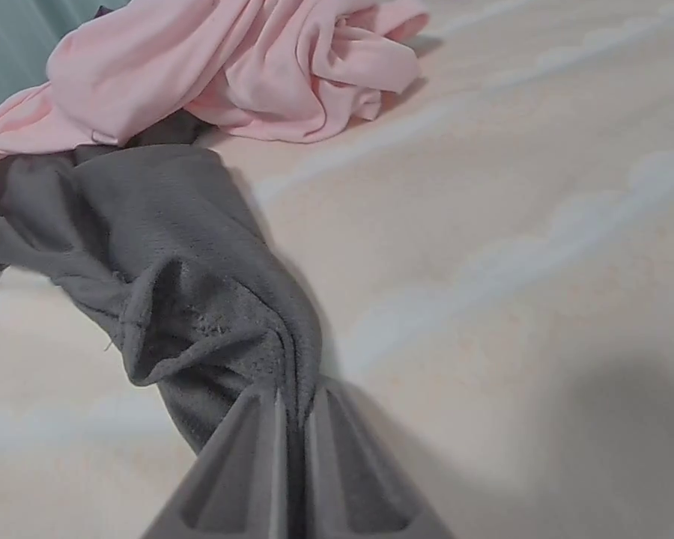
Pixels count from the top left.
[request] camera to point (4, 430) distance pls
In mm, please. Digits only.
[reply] 102
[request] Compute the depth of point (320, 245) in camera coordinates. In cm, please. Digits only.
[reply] 11.8
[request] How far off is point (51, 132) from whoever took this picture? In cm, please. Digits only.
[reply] 18.2
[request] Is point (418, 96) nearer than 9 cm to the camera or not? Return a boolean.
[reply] False
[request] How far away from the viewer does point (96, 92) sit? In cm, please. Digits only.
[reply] 15.5
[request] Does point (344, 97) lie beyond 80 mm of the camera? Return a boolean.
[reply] True
